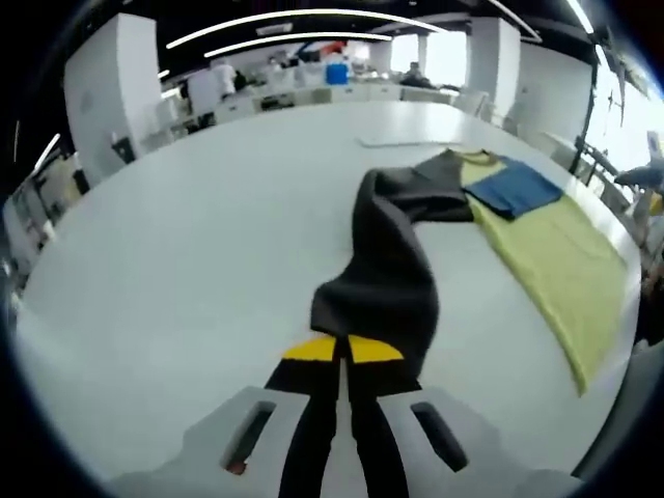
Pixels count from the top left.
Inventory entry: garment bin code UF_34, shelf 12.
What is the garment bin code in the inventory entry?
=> The garment bin code is UF_34.
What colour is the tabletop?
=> White
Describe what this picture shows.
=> A two-fingered gripper is at the end of a garment's sleeve, with the garment spread out on a large table in an office-like room.
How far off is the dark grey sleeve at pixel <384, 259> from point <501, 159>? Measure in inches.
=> About 17.9 inches, straight-line.
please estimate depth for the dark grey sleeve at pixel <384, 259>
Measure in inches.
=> 6.0 inches, roughly.
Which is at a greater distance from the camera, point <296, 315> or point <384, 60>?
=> Point <384, 60> is further.
